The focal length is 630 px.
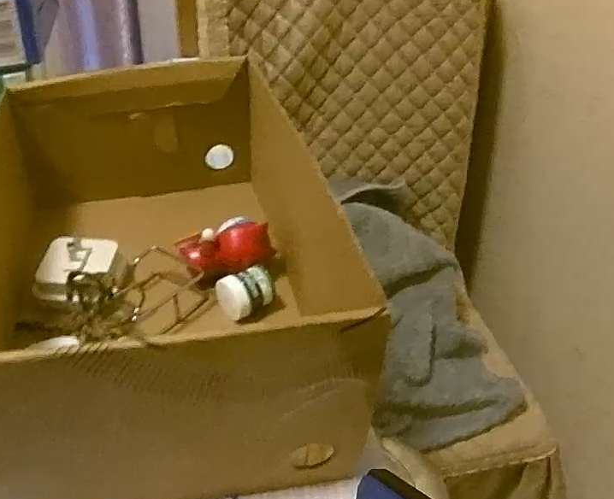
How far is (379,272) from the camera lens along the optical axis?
0.84 metres

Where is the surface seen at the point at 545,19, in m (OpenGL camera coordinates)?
(0.358, 0.336, -0.852)

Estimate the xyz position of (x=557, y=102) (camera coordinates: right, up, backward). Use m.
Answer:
(0.371, 0.217, -0.871)

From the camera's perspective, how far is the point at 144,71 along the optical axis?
1.687 feet

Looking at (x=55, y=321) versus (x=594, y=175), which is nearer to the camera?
(x=55, y=321)

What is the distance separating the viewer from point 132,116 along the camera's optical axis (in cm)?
53.4

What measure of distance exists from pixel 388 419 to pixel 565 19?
0.59 meters

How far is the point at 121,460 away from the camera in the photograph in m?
0.30

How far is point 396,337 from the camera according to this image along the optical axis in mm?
829

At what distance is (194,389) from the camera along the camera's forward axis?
0.28m

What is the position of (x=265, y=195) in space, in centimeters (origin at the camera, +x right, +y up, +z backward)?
(-3.5, 4.7, -55.1)

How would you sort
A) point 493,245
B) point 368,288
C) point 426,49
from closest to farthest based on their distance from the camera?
point 368,288 → point 426,49 → point 493,245

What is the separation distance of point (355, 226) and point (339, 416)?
544 mm

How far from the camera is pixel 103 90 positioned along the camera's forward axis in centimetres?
51.2

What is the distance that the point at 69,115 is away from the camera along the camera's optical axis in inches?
20.41

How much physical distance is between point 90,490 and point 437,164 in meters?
0.79

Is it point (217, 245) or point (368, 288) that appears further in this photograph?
point (217, 245)

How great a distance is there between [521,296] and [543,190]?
0.617ft

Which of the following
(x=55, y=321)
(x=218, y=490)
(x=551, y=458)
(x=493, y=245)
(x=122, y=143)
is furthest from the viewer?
(x=493, y=245)

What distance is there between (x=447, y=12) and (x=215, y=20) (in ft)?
1.09

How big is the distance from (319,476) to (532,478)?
0.58 metres

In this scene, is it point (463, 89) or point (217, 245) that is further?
point (463, 89)

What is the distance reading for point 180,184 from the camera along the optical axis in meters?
0.59
